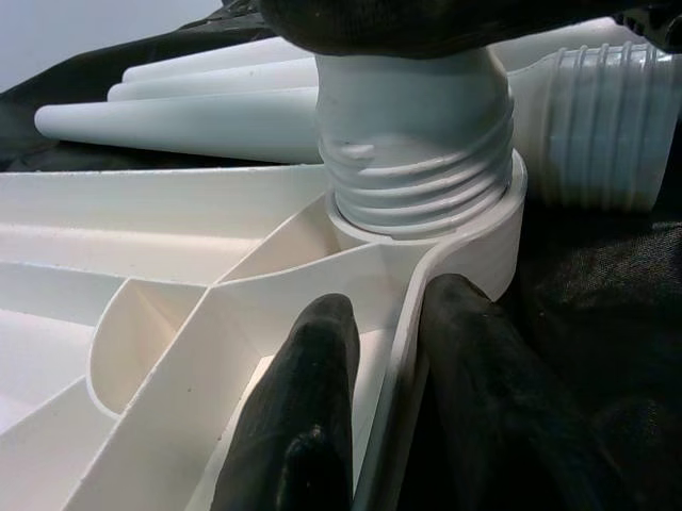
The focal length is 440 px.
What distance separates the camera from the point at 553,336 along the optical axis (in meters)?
0.115

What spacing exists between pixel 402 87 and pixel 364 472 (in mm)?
74

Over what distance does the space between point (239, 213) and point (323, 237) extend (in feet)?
0.197

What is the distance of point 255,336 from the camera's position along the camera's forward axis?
142 millimetres

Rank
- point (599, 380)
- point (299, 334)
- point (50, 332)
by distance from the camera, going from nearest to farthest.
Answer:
point (299, 334)
point (599, 380)
point (50, 332)

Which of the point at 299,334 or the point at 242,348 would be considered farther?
the point at 242,348

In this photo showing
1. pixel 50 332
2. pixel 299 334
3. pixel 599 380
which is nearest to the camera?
pixel 299 334

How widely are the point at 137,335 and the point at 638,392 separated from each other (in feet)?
0.484

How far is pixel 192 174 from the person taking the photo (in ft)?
0.636

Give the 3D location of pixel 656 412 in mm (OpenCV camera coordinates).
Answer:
(72, 36, 99)

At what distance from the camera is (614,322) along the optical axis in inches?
4.52

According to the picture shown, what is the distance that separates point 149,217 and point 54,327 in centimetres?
6.7

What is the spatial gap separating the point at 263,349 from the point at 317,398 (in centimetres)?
8.6

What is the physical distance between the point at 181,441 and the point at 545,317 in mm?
104

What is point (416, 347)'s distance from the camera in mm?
93

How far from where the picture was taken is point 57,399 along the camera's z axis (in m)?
0.140

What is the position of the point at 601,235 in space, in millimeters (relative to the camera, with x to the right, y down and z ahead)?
(80, -6, 134)

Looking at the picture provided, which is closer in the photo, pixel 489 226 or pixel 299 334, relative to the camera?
pixel 299 334

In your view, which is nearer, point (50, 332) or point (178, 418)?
point (178, 418)

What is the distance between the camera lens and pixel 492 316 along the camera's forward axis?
7.6 centimetres

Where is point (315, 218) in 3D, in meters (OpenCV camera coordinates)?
(-0.010, -0.013, 0.149)

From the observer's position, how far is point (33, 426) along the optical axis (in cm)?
13.5

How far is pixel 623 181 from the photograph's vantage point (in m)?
0.132
